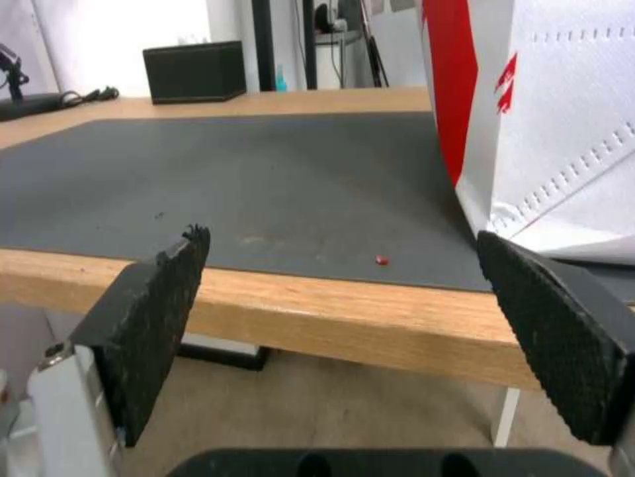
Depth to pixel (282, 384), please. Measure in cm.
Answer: 118.6
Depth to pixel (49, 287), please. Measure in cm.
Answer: 27.8
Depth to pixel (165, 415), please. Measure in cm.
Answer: 113.9
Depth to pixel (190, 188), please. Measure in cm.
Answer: 36.6
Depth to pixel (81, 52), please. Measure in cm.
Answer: 94.2
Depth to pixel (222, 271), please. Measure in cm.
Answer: 25.0
